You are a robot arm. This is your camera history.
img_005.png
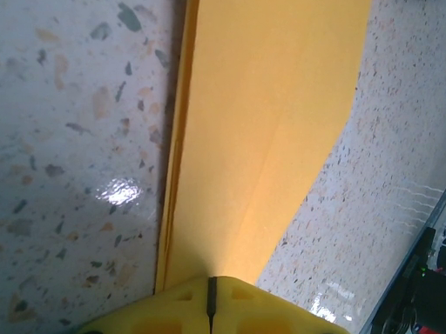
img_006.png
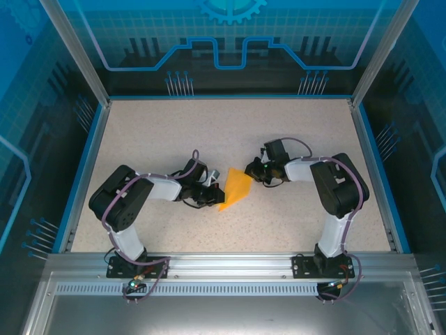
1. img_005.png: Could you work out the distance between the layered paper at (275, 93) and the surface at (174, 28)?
Somewhere around 39 mm.
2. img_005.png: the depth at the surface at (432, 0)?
Estimated at 193 mm.
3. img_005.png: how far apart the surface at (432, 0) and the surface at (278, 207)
That's roughly 164 mm.
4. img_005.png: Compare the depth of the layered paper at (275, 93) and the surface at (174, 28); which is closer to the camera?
Pretty sure it's the surface at (174, 28).
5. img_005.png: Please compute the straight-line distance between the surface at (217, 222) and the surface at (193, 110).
I get 32 mm.
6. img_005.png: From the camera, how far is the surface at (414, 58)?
196 mm or so.
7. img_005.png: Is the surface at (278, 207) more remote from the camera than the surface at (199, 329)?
yes
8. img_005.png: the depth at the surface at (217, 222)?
89 mm, roughly.
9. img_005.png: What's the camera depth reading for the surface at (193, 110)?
Maybe 71 mm.
